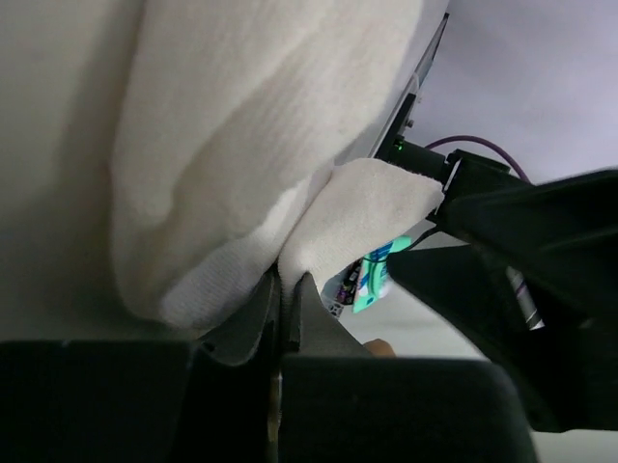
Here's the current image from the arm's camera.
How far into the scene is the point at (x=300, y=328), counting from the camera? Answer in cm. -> 8.8
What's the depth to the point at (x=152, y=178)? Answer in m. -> 0.090
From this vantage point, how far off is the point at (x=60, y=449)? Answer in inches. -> 1.1
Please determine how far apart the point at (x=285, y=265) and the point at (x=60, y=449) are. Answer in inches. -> 4.4
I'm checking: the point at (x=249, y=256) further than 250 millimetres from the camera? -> nope
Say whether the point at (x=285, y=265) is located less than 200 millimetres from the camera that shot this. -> yep
